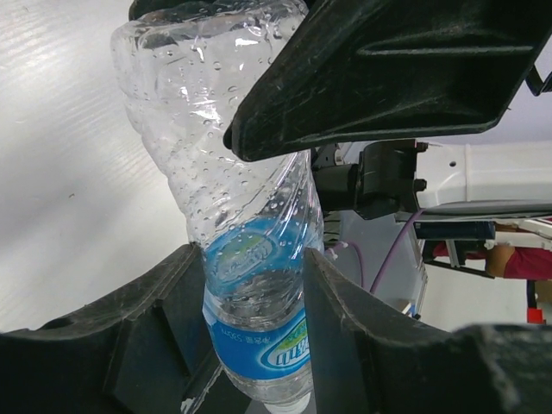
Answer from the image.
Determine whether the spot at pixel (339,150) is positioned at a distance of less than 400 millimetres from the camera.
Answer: no
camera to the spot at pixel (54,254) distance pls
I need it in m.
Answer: Estimated at 0.246 metres.
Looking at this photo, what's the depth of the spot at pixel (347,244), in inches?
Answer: Maybe 23.8 inches.
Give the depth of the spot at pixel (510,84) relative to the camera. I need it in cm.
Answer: Somewhere near 10.3 centimetres.
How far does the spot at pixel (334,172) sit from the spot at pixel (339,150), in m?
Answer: 0.061 metres
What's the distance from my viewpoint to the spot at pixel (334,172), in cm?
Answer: Close to 49.2 centimetres.
